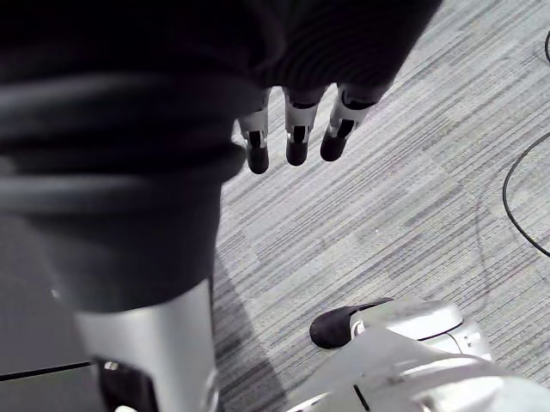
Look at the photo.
Roughly how much farther back than point (x=155, y=184) is point (x=226, y=301)? A rough figure will do. -> Depth difference is 25 inches.
Roughly how much farther back than point (x=389, y=306) is point (x=431, y=117)? A rough figure will do. -> Depth difference is 13 inches.
Roughly how much farther back than point (x=47, y=258) is point (x=385, y=152)? A rough figure will do. -> Depth difference is 24 inches.
how far is it point (x=47, y=258) to point (x=226, y=301)
A rough figure will do. -> Somewhere around 26 inches.
Using depth, how far is point (x=431, y=117) from point (x=315, y=32)? A rough figure will do. -> About 30 inches apart.
If you stretched a string from point (x=155, y=184) straight to point (x=385, y=152), how long would it be? A rough figure will do. -> Around 28 inches, point to point.
